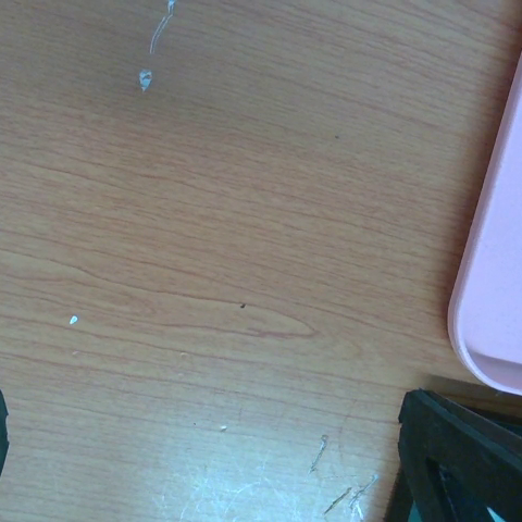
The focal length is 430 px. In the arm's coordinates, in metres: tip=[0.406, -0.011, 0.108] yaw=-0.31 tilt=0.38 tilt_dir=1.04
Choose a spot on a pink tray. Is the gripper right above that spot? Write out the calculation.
Pink tray: at (500, 314)
Spot straight below the gripper: (185, 327)
Gap right in the image ≈ 0.148 m
Gap up in the image ≈ 0.003 m
Image right, in the arm's axes = (cos(yaw), sin(yaw)) = (cos(-0.31), sin(-0.31)) = (0.952, -0.305)
Image up, in the arm's axes = (-sin(yaw), cos(yaw)) = (0.305, 0.952)
Move = gap right · image right + gap up · image up = 0.148 · (0.952, -0.305) + 0.003 · (0.305, 0.952) = (0.142, -0.042) m
New position = tip + move = (0.406, -0.011) + (0.142, -0.042) = (0.548, -0.053) m
Distance to move = √(0.142² + (-0.042)²) = 0.148 m
Lined up (within 0.02 m)? 0.148 ≥ 0.02, so no
